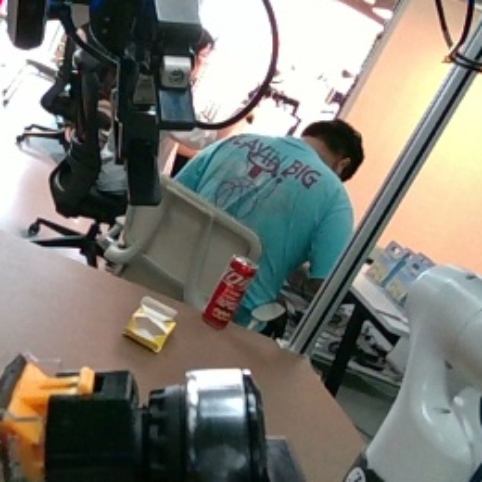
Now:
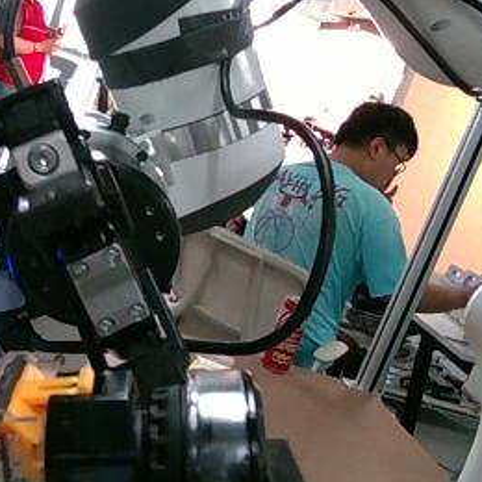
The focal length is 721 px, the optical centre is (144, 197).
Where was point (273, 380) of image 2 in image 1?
[213, 335]
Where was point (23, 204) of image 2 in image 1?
moved
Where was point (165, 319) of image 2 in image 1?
moved
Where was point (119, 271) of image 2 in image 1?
moved
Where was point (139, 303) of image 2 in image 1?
moved
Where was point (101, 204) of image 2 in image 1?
moved
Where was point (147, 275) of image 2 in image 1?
moved
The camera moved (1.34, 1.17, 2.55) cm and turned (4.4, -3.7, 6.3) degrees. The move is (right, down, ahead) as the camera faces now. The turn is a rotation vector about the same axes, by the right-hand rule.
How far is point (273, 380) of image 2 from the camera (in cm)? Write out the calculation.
Match in image 1: (213, 335)
Lens distortion: small
With the camera's turn undone = (213, 335) rotated by (-4.4, 3.7, -6.3) degrees = (280, 384)
Disparity in x = 280 - 273 = 7 px, too small to triangulate
Depth by eye ≈ 152.4 cm
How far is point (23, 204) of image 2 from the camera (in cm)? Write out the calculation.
Match in image 1: it moved, so can't triangulate
Depth by eye ≈ 30.8 cm
